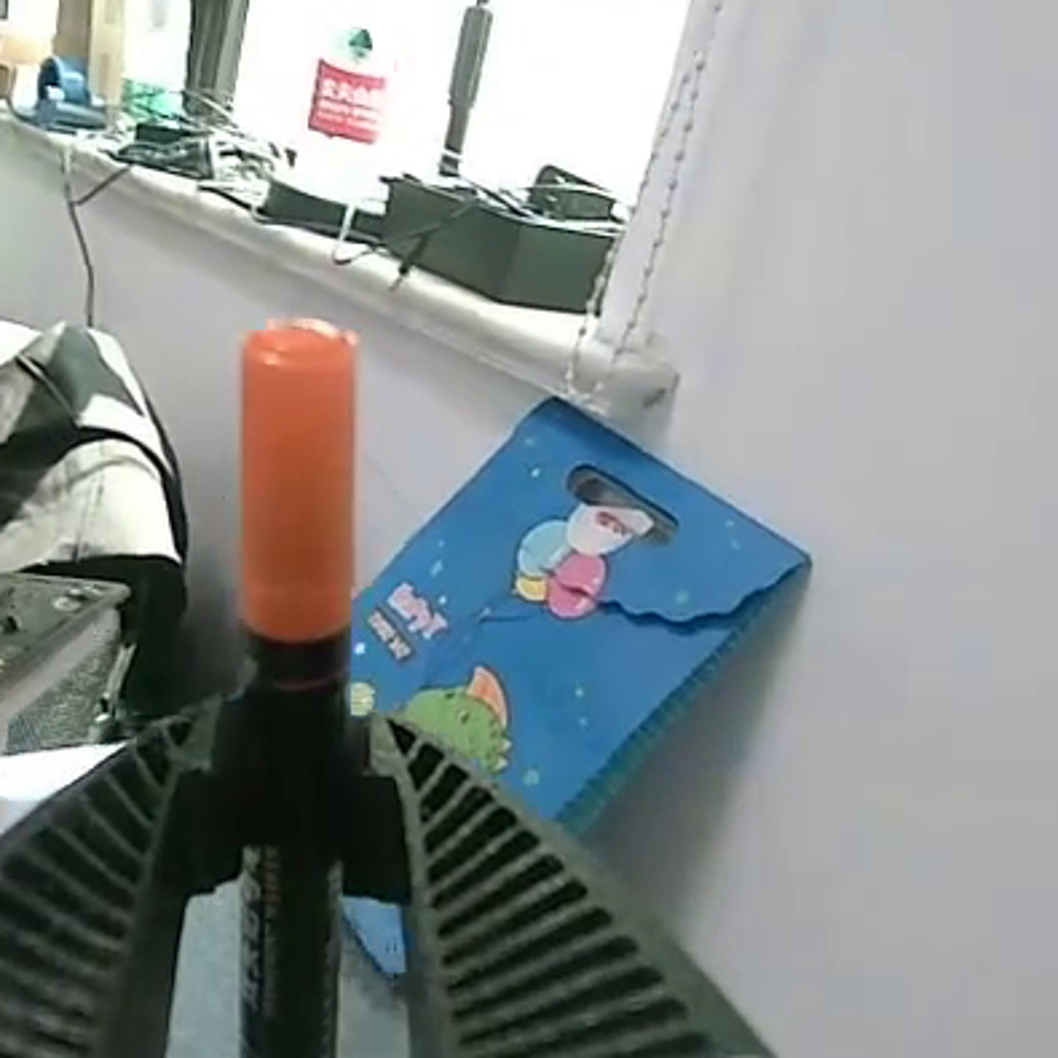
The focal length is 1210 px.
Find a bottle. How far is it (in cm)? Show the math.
Pixel: (156, 4)
Edge pixels: (128, 20), (192, 25)
Size in pixels = sqrt((192 - 128)**2 + (25 - 20)**2) = 64 px
Physical size ~ 6.3 cm
Depth = focal length * physical size / size in pixels = 1210 * 6.3 / 64 = 119.1 cm
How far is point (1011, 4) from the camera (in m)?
0.455
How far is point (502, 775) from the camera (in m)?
0.537
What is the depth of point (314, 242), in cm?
78.7
